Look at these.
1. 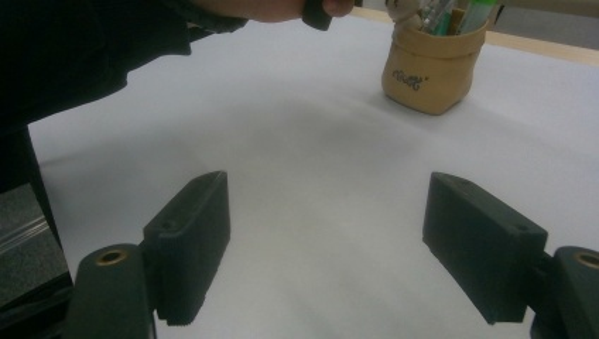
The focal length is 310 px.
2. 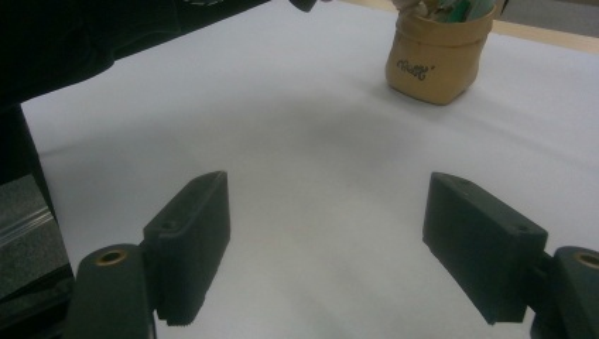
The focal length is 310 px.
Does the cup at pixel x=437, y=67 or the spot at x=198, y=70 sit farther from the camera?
The spot at x=198, y=70.
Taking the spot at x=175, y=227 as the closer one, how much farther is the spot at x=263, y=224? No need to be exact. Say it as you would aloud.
One hundred fifty millimetres.
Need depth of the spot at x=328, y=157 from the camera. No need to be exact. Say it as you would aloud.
Two hundred sixty millimetres.
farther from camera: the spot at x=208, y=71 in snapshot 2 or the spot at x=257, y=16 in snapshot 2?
The spot at x=257, y=16 in snapshot 2.
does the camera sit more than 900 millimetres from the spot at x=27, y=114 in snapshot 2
Nope.
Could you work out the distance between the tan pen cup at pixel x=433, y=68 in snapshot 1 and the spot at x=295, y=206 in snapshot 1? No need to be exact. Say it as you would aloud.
One hundred seventy millimetres.
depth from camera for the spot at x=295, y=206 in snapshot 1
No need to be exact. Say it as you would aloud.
Two hundred thirty-six millimetres.
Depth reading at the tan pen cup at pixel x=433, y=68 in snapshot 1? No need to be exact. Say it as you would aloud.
Two hundred sixty-seven millimetres.
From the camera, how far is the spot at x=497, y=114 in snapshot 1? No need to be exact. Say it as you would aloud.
Two hundred eighty-nine millimetres.
